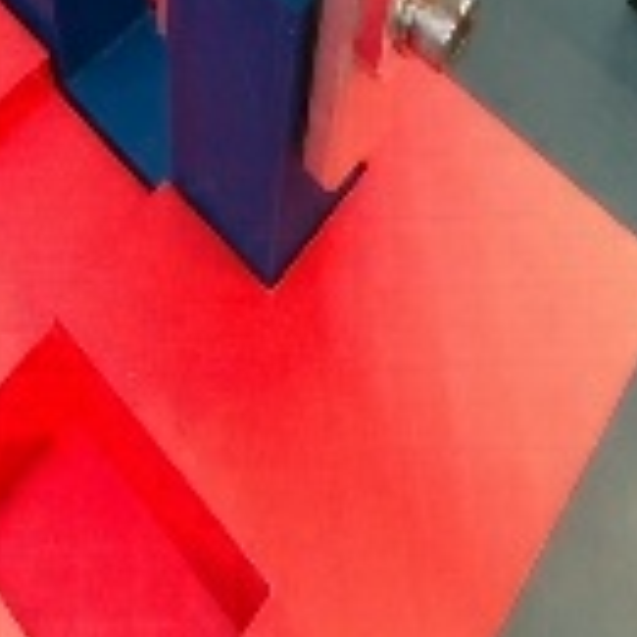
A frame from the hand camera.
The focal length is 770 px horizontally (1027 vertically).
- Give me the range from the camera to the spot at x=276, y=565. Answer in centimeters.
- roughly 14.2 centimeters
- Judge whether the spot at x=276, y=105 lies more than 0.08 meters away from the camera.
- yes
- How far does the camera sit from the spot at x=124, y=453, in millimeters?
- roughly 172 millimeters
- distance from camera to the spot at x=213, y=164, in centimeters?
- roughly 15.7 centimeters
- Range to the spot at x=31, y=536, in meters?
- roughly 0.180 meters
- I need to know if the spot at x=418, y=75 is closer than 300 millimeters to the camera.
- yes
